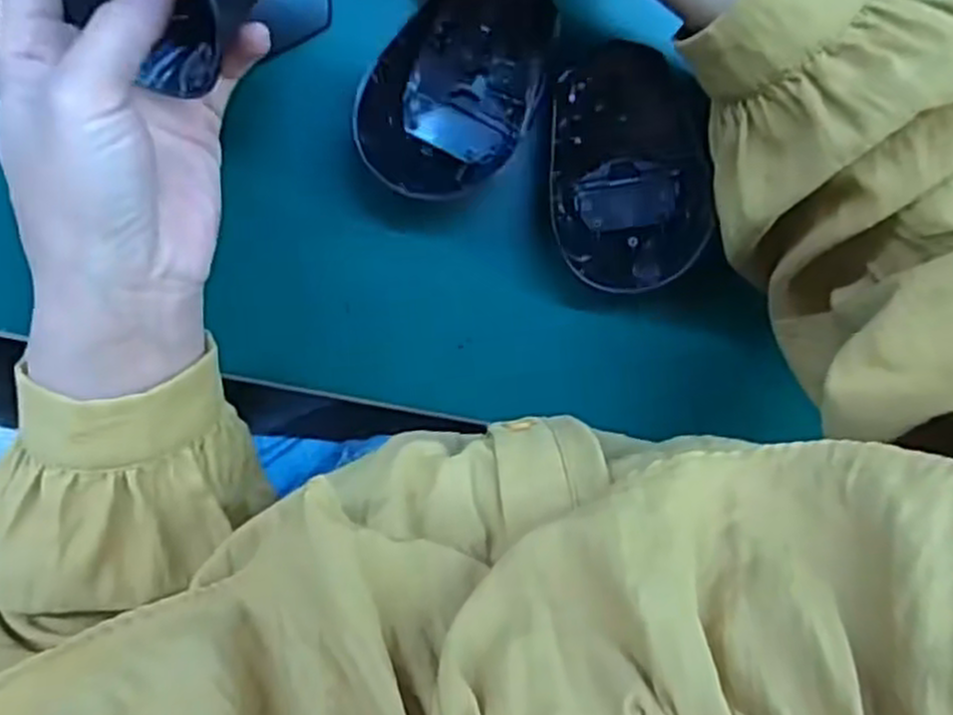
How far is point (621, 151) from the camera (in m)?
0.358
